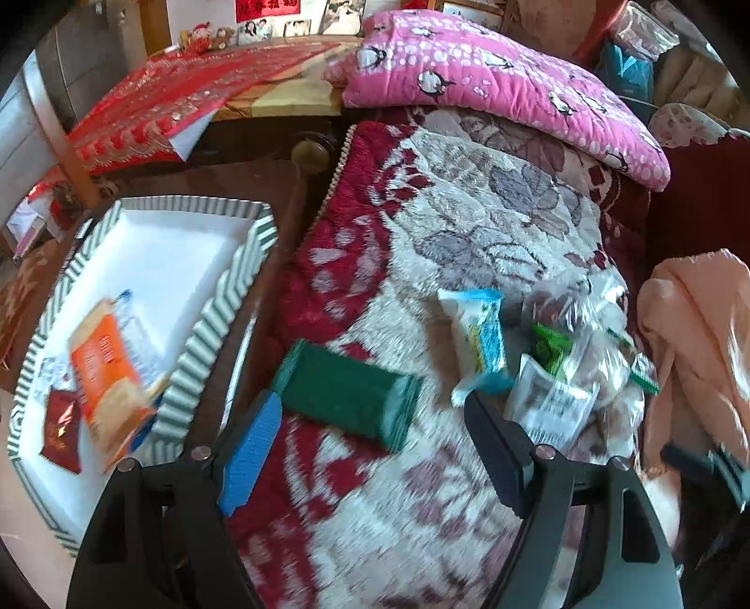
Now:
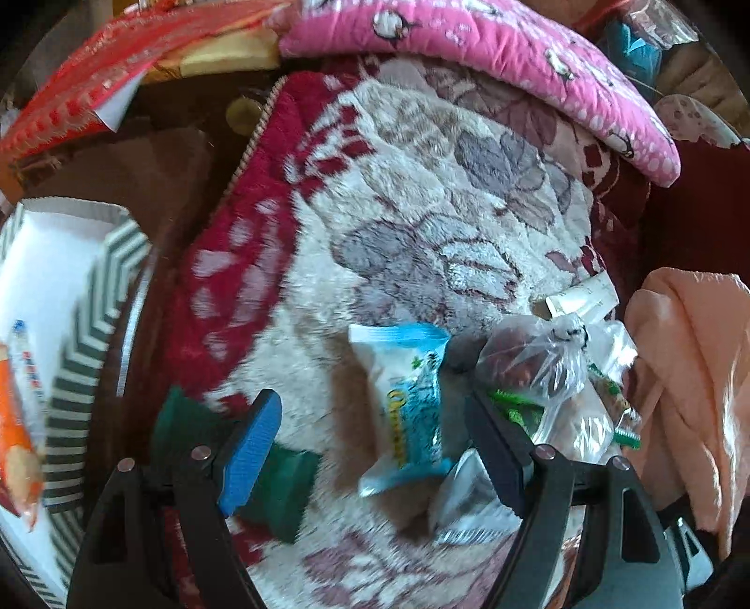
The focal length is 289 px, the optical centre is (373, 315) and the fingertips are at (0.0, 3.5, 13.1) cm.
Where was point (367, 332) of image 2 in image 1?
[450, 293]
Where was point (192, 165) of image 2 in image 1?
[296, 188]
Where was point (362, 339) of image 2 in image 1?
[447, 297]
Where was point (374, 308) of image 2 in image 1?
[451, 280]
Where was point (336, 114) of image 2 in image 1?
[400, 156]
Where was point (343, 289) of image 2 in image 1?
[430, 269]
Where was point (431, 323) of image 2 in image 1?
[489, 289]
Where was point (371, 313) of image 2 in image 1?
[450, 283]
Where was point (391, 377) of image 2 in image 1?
[469, 316]
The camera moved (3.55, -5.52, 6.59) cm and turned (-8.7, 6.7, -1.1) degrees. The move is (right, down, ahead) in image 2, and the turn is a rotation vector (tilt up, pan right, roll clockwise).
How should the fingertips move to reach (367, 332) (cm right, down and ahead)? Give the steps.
Same point in image 1: (450, 293)
Lens distortion: small
With the camera's turn undone = (450, 293) rotated by (8.7, -6.7, 1.1) degrees = (417, 250)
Shift in y = 250 - 332 = -82 px
Pixels from centre = 250 - 315 = -65 px
Depth = (focal length × move down - pixels from centre × move ahead) / shift = (289 × (-5.52) - (-65) × 6.59) / (-82) = (-1595.28 - (-428.35)) / (-82) = -1166.93 / (-82) = 14.2 cm
Right of the camera = (x - centre x) × depth / focal length = (367 - 373) × 14.2 / 289 = -0.3 cm
Down from the camera = (y - centre y) × depth / focal length = (332 - 315) × 14.2 / 289 = 0.8 cm
From the fingertips = (right, down, depth) - fingertips = (-0.3, 0.8, 14.2) - (0.0, 3.5, 13.1) = (-0.3, -2.7, 1.1) cm
If I closed now, would that point be between the fingertips? no
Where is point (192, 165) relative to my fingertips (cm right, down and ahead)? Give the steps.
Same point in image 1: (296, 188)
Lens distortion: too large to triangulate
Depth ≈ 16.8 cm
Right of the camera ≈ -14.0 cm
Down from the camera ≈ -11.6 cm
From the fingertips = (right, down, depth) - fingertips = (-14.0, -11.6, 16.8) - (0.0, 3.5, 13.1) = (-14.0, -15.1, 3.7) cm
If I closed now, would that point be between the fingertips? no
